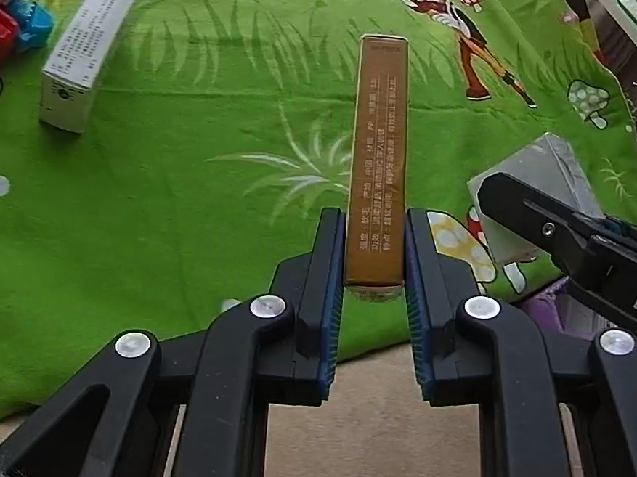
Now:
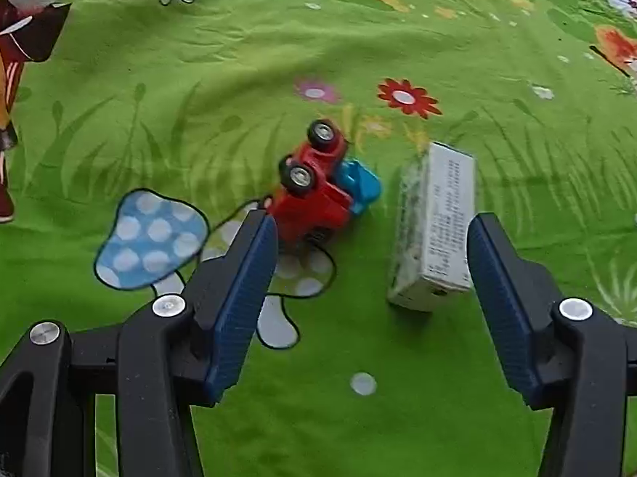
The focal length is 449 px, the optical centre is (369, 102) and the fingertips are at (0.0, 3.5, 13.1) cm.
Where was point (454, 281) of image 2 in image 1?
[73, 80]
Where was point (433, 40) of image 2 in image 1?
out of view
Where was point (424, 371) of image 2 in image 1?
[63, 187]
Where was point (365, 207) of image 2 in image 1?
[37, 39]
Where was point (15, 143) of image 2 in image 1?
out of view
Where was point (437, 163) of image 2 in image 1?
out of view
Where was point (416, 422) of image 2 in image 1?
[47, 233]
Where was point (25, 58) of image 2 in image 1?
out of view
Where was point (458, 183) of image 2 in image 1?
[109, 10]
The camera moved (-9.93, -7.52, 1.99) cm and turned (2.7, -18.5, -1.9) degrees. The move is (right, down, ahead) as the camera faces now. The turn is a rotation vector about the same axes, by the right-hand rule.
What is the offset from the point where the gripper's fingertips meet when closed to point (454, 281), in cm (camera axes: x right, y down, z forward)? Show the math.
Match in image 1: (73, 80)
Lens distortion: too large to triangulate
Depth ~ 16.6 cm
Right of the camera ~ 3.4 cm
Down from the camera ~ 7.1 cm
From the fingertips = (right, down, depth) - fingertips = (3.4, 7.1, 16.6) - (0.0, 3.5, 13.1) = (3.4, 3.6, 3.5) cm
Would closing now pinch that exact spot? no
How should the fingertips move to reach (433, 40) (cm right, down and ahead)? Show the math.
Match in image 1: out of view, so can't triangulate
Depth ~ 33.6 cm
Right of the camera = (x - centre x) * depth / focal length = (433 - 369) * 33.6 / 449 = 4.8 cm
Down from the camera = (y - centre y) * depth / focal length = (40 - 102) * 33.6 / 449 = -4.6 cm
From the fingertips = (right, down, depth) - fingertips = (4.8, -4.6, 33.6) - (0.0, 3.5, 13.1) = (4.8, -8.1, 20.5) cm
Would closing now pinch that exact spot? no
